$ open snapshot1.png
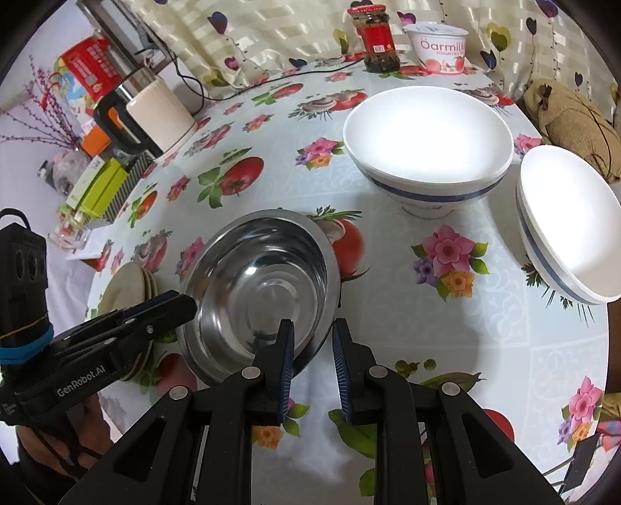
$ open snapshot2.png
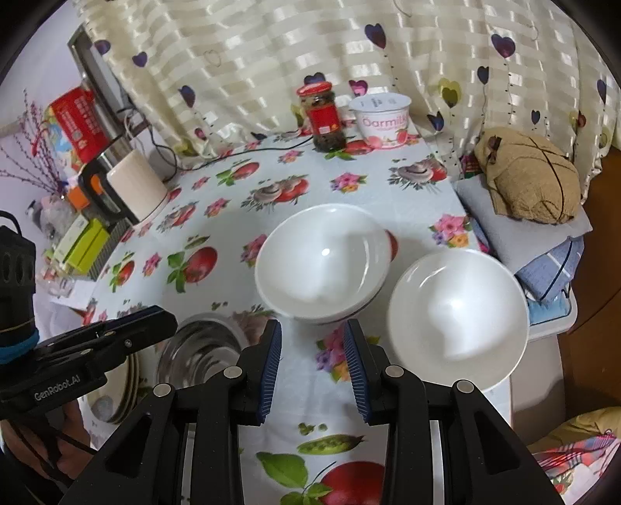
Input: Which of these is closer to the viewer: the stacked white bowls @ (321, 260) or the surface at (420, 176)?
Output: The stacked white bowls @ (321, 260) is closest.
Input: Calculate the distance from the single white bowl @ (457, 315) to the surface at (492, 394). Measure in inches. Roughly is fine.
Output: Just about 3 in.
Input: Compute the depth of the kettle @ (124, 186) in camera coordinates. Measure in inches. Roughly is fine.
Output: Close to 17 in.
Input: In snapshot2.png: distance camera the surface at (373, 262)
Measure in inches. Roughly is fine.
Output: It's about 8 in away.
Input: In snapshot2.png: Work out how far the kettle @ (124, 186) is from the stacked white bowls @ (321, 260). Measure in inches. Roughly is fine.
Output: 21 in or so.
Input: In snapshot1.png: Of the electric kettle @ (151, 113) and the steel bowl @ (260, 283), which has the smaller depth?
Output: the steel bowl
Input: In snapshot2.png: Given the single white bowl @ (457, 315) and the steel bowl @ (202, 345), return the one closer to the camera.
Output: the single white bowl
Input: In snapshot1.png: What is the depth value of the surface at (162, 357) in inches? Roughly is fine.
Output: It's roughly 8 in from the lens.
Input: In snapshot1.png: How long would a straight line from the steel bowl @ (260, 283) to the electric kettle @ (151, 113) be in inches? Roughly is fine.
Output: Close to 19 in.
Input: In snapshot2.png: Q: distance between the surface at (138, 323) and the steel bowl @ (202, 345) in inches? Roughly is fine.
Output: I'd say 5 in.
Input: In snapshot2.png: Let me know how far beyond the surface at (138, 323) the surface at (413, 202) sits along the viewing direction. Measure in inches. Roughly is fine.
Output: 7 in more distance.
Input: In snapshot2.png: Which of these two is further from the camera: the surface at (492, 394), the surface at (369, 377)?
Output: It would be the surface at (492, 394).
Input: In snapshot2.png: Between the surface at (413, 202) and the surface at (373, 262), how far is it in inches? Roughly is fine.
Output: Estimated: 6 in.
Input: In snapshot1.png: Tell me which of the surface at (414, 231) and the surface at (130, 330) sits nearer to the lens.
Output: The surface at (130, 330) is nearer the lens.
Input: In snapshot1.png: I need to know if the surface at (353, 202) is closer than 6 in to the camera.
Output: No.
